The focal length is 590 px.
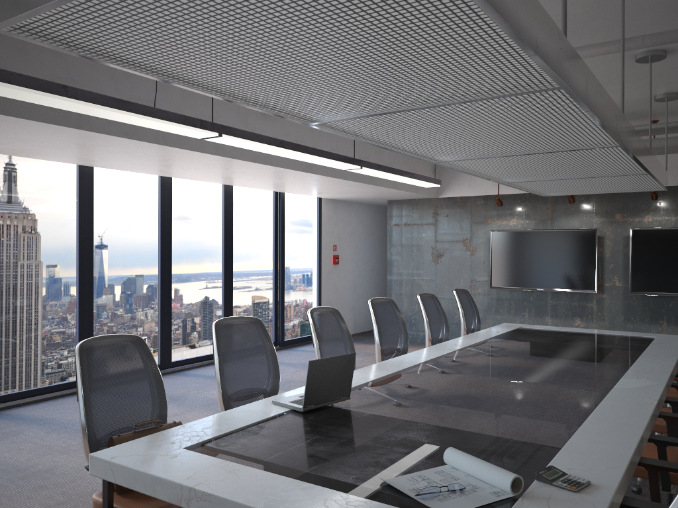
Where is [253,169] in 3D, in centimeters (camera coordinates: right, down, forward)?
(-98, -97, 669)

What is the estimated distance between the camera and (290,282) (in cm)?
979

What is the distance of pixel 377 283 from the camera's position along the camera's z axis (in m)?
12.2

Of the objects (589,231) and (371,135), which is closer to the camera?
(371,135)

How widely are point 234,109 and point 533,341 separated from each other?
12.3 feet

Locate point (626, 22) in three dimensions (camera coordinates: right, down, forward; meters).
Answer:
(2.19, -1.76, 4.46)

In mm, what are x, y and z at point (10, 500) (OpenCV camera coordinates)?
(-2102, 1580, 3762)

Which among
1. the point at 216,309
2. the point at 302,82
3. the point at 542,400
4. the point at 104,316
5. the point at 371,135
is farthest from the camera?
the point at 216,309

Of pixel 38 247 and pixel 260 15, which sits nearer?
pixel 260 15

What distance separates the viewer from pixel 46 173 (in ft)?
20.8

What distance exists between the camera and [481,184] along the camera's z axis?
9.74m

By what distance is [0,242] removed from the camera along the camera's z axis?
5948 millimetres

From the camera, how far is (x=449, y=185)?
10.1 m

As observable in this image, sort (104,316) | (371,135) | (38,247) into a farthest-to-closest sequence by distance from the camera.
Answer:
1. (104,316)
2. (38,247)
3. (371,135)

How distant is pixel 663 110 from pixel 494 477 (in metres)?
6.69

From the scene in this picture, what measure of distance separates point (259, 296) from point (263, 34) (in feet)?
24.6

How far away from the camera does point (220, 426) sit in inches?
112

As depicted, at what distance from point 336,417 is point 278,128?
4.23 m

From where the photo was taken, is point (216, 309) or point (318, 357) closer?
point (318, 357)

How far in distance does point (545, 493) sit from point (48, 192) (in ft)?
19.6

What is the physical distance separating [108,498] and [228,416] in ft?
2.19

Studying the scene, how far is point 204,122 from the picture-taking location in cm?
420

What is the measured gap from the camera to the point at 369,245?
39.0 ft
